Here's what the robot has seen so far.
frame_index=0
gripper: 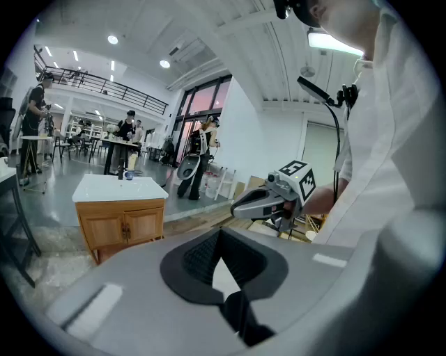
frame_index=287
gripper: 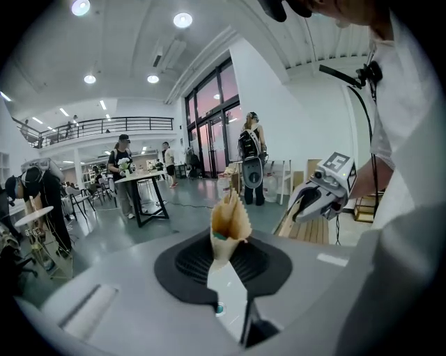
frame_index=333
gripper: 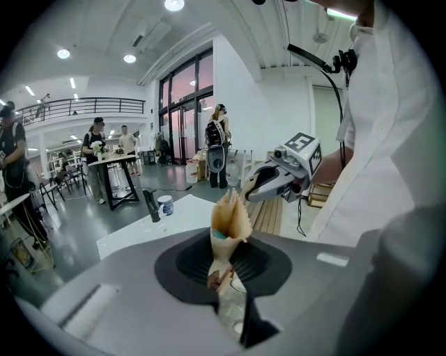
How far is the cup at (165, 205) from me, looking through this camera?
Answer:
48 centimetres
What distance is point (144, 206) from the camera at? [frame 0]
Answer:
61 centimetres
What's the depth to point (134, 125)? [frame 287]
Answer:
419 centimetres
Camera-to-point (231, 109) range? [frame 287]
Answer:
315 centimetres
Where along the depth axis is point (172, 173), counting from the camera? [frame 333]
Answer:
322 centimetres
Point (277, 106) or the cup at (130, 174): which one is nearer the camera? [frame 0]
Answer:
the cup at (130, 174)
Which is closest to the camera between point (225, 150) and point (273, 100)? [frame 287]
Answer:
point (273, 100)
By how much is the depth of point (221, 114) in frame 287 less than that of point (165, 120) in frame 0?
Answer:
222 centimetres
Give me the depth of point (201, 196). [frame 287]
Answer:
253 centimetres
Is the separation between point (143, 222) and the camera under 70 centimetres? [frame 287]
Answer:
no
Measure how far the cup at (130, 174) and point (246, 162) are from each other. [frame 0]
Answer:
239 centimetres
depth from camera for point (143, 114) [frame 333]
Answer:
461 centimetres
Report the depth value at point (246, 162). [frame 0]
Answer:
263 centimetres
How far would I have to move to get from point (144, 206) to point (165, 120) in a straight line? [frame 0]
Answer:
681 centimetres
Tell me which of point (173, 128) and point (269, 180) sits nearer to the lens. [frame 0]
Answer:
point (269, 180)
